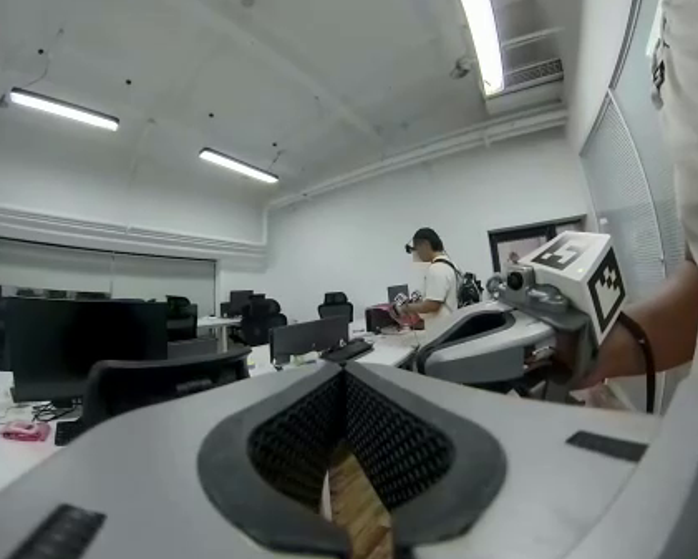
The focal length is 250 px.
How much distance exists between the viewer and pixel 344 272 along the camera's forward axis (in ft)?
12.772

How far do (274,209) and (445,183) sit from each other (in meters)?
3.263

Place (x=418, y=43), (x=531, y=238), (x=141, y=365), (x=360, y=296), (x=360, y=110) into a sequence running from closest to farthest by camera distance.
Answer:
(x=141, y=365) < (x=418, y=43) < (x=531, y=238) < (x=360, y=110) < (x=360, y=296)

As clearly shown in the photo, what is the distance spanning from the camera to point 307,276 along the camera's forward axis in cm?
427.6

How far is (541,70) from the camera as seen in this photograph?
5.471ft

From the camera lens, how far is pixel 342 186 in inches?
155.37

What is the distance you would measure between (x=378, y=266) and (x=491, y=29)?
9.828 ft

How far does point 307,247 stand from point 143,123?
10.322 ft

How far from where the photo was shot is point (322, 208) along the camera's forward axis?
414.6 cm

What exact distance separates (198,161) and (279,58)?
94.33 inches

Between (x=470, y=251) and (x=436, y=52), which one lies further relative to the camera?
(x=470, y=251)

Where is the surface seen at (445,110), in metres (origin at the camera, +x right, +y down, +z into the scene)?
(1.400, -2.358, 2.924)

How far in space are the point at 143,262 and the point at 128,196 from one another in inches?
43.28

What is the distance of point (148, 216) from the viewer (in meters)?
3.061

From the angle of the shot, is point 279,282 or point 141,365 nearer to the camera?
point 141,365

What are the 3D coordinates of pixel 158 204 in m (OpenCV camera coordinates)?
(-2.941, -1.056, 3.155)

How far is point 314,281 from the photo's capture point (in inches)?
165.39

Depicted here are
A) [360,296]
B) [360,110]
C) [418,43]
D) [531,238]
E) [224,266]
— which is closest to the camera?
[418,43]

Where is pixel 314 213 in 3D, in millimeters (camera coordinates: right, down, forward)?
(-612, -1155, 4235)

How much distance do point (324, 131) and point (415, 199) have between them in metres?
1.662

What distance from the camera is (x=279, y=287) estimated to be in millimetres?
4647

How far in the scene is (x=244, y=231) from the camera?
440.0cm

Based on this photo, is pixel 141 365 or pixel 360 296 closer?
pixel 141 365
